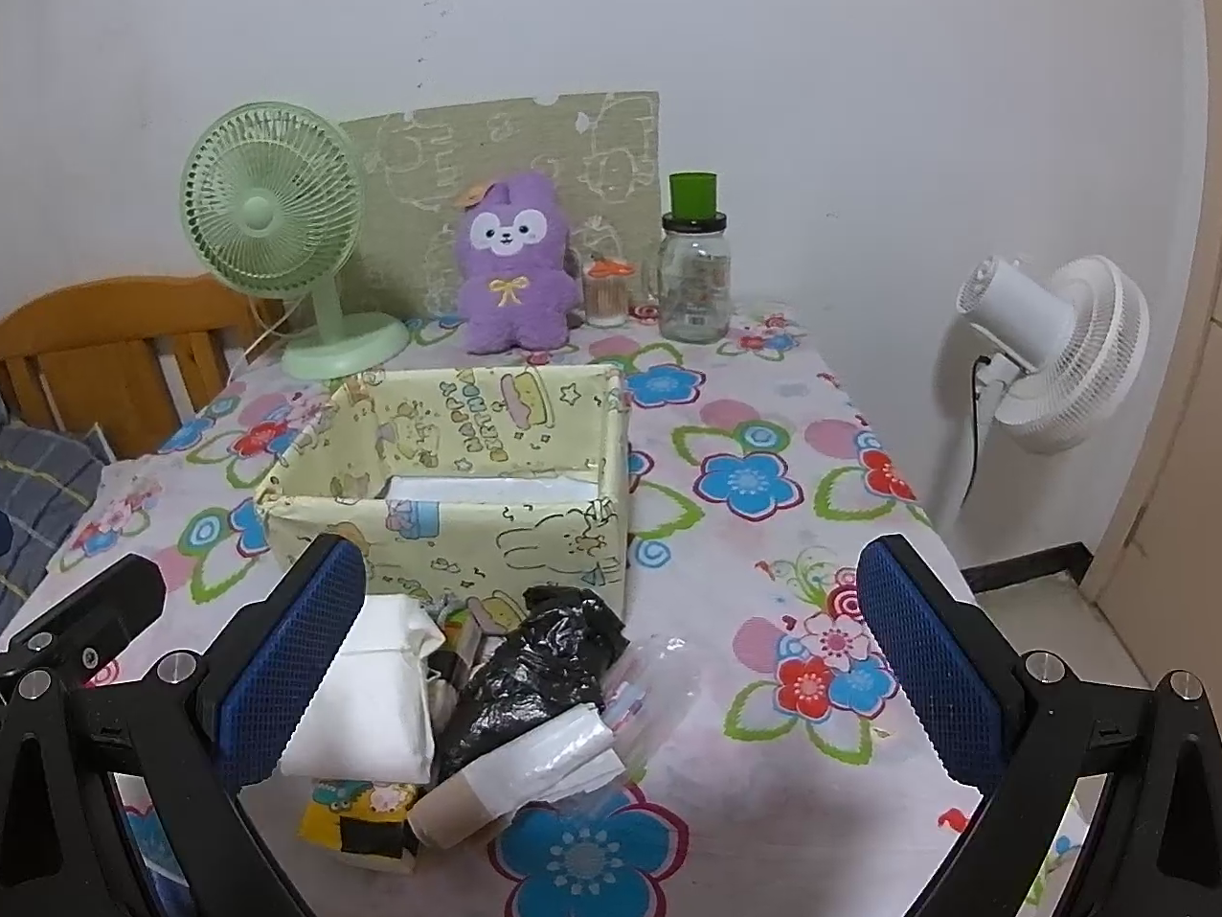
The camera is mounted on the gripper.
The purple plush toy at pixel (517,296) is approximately 13 centimetres in width.
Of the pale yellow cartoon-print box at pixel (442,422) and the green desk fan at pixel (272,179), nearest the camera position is the pale yellow cartoon-print box.
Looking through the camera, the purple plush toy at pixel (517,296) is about 66 centimetres away.
